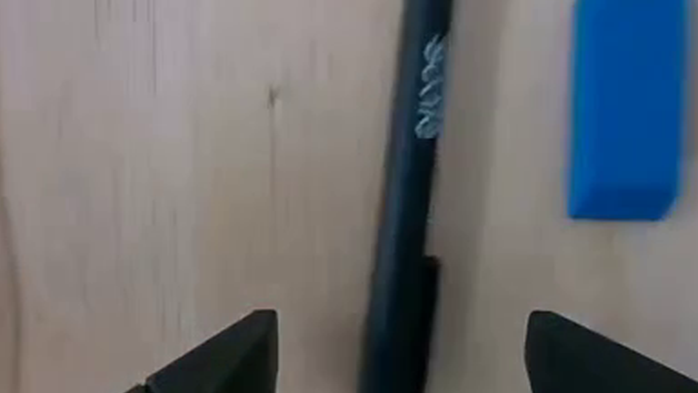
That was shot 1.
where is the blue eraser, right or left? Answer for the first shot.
Right
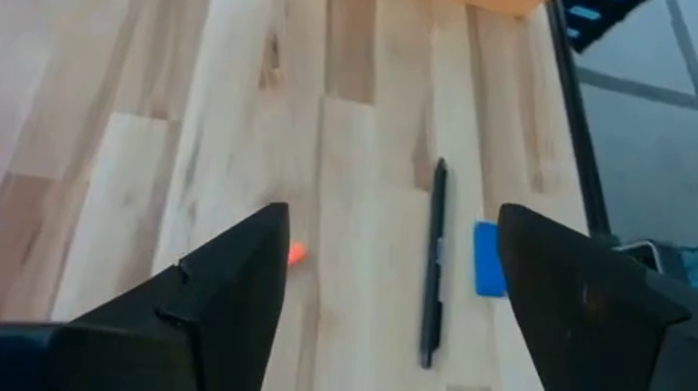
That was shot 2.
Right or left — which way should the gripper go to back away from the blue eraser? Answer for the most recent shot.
Left
